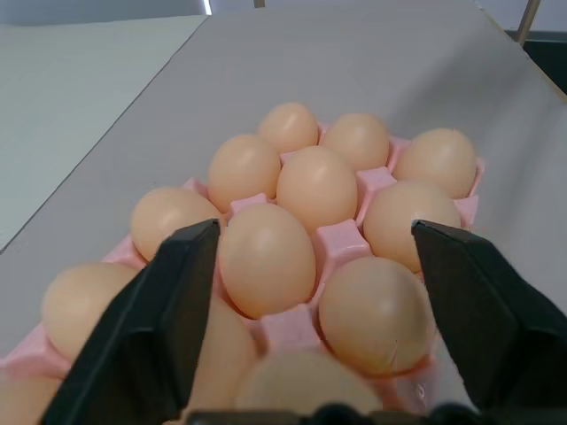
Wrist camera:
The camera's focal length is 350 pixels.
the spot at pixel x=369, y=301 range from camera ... 10.5 centimeters
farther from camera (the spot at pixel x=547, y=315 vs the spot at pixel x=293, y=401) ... the spot at pixel x=293, y=401
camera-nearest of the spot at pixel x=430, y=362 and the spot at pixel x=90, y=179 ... the spot at pixel x=430, y=362
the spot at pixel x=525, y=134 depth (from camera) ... 24.4 centimeters
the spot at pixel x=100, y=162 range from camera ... 26.8 centimeters
